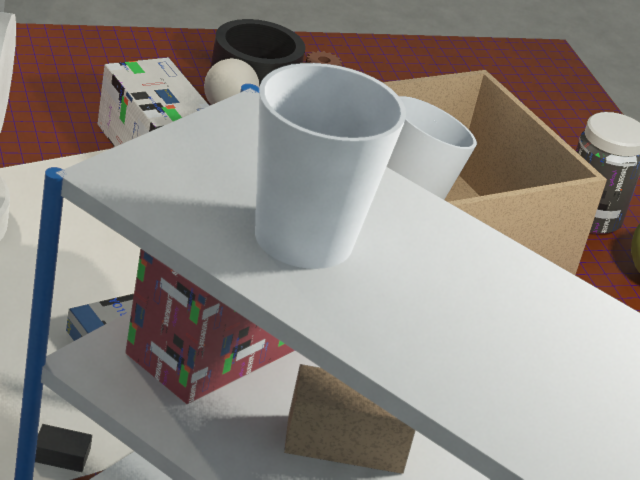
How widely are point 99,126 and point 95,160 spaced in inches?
24.75

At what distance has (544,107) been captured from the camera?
1833 mm

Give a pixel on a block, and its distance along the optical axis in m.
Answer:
[63,447], 1.223 m

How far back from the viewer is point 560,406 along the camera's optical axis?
892mm

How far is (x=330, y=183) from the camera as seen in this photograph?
912mm

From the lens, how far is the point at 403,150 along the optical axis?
4.819 ft

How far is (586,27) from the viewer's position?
4.03 metres

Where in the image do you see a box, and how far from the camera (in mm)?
[343, 425], 1027 mm

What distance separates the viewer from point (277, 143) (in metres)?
0.91

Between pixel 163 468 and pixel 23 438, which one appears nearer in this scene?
pixel 163 468

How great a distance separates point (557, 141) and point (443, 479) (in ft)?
1.82

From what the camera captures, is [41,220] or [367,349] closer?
[367,349]

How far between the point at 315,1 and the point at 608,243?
7.682 feet

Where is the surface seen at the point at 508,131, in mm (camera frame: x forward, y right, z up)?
(1589, 183, 105)

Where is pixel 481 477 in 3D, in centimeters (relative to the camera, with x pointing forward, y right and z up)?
(105.8, 10.4, -15.3)

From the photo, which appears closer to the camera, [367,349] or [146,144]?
[367,349]

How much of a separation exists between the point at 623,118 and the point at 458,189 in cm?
17.7

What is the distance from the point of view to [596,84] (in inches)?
74.88

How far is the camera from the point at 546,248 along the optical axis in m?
1.50
